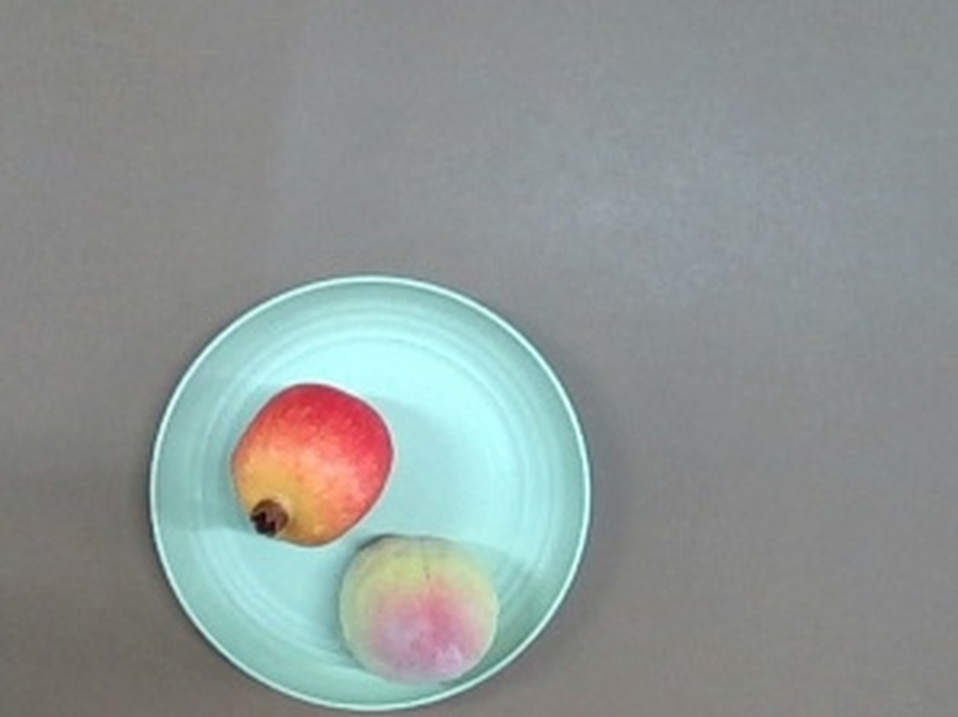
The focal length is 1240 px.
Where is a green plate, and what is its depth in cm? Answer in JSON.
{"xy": [491, 456], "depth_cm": 65.4}
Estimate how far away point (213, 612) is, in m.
0.653
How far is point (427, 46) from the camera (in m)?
0.625
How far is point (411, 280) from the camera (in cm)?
62.9
